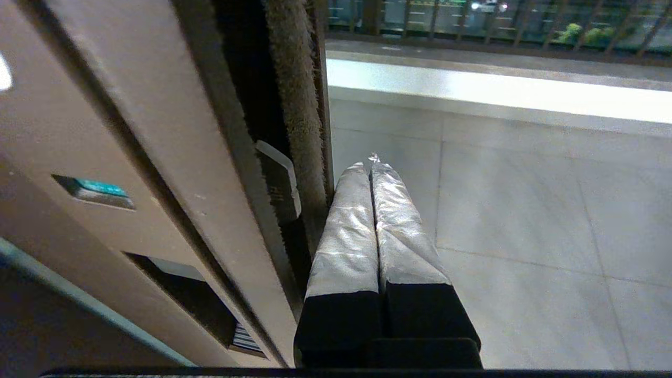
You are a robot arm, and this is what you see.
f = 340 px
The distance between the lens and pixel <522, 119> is 1688 mm.
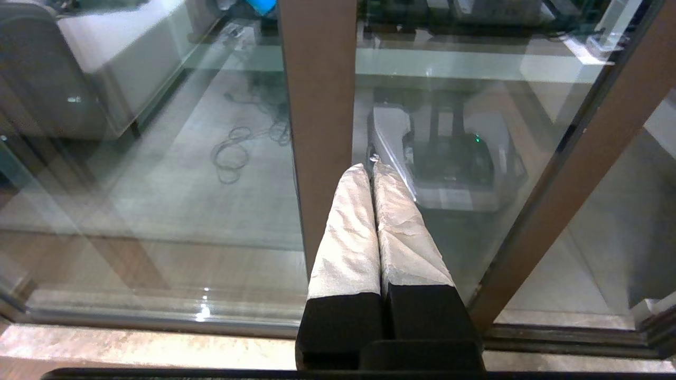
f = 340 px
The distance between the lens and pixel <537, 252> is 775 mm.
